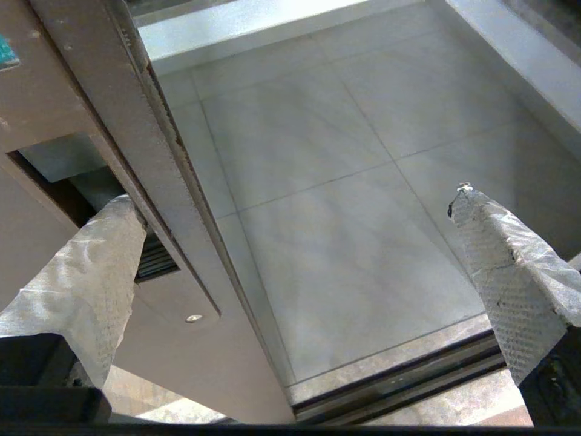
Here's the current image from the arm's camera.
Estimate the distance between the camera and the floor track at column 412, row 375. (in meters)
1.12

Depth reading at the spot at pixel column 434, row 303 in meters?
1.26

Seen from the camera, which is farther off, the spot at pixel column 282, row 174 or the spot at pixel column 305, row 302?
spot at pixel column 282, row 174

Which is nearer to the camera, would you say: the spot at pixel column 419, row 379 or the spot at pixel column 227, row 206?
spot at pixel column 419, row 379

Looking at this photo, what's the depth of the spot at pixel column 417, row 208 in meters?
1.42

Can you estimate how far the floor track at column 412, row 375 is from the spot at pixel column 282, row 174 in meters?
0.81

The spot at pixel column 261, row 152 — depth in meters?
1.56

